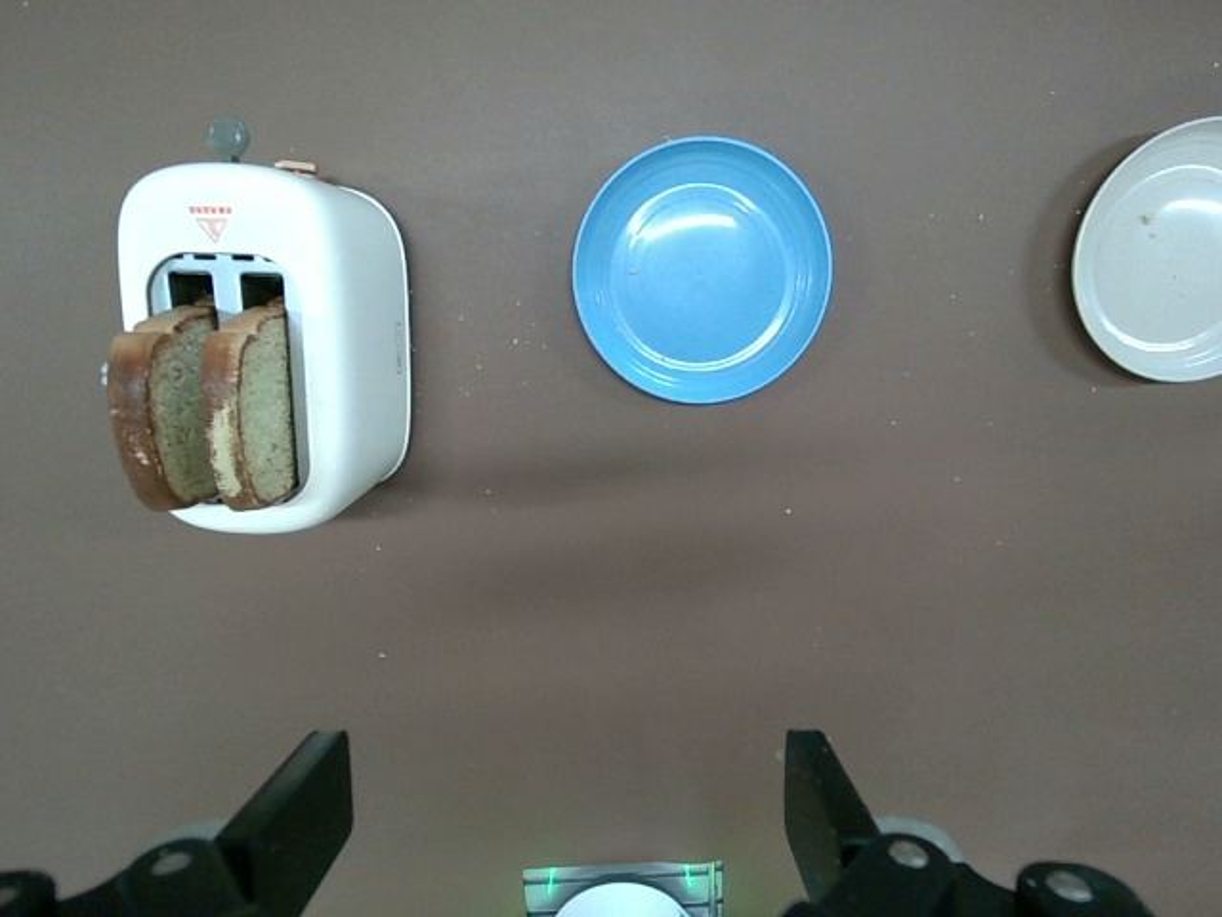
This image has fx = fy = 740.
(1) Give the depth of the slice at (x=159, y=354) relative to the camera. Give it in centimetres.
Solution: The slice at (x=159, y=354) has a depth from the camera of 37.9 cm.
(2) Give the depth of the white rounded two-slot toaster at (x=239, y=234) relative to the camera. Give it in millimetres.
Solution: The white rounded two-slot toaster at (x=239, y=234) is at a depth of 420 mm.
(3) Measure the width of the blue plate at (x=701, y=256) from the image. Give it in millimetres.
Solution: For the blue plate at (x=701, y=256), the width is 197 mm.
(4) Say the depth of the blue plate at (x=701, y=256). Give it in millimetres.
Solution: Looking through the camera, the blue plate at (x=701, y=256) is about 578 mm away.
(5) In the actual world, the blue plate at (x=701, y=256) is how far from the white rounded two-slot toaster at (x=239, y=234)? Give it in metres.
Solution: The estimated distance from the white rounded two-slot toaster at (x=239, y=234) to the blue plate at (x=701, y=256) is 0.324 m.
